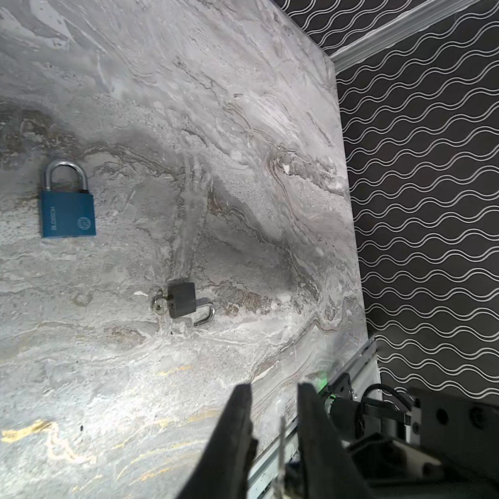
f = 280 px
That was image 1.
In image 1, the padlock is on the left.
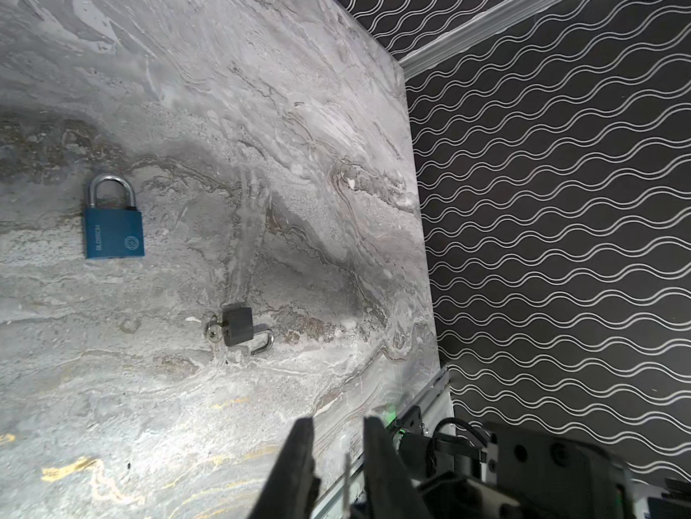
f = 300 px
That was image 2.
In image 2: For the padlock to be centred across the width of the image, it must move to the right.
